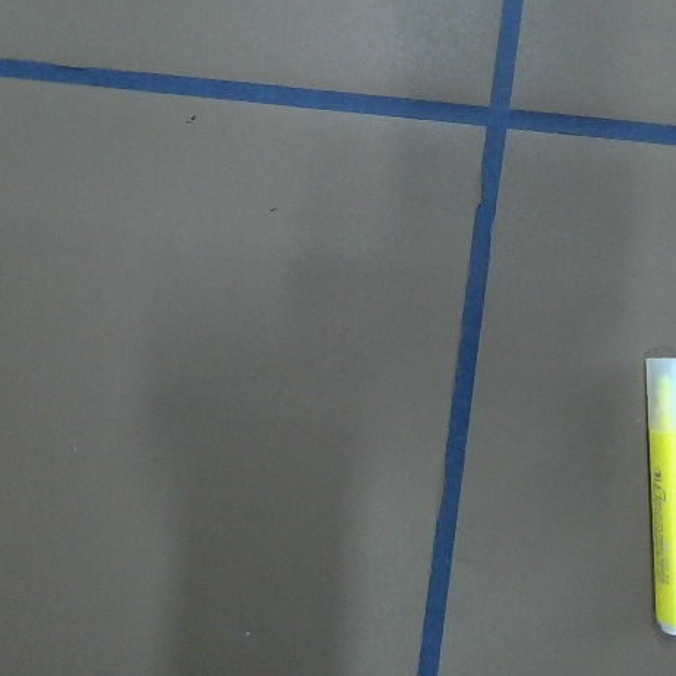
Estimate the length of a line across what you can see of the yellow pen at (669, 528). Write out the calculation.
Physical span: about 13.6 cm
Edge pixels: (661, 357), (674, 635)
Span in the image = sqrt((674 - 661)^2 + (635 - 357)^2) = 278 px
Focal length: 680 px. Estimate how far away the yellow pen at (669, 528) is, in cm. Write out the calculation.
Depth = focal length * physical span / span in the image = 680 * 13.6 / 278 = 33.3 cm
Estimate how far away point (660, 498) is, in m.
0.334
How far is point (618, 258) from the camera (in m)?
0.343
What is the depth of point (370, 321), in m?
0.350
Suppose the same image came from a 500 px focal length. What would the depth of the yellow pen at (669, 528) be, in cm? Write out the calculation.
Depth = focal length * physical span / span in the image = 500 * 13.6 / 278 = 24.5 cm
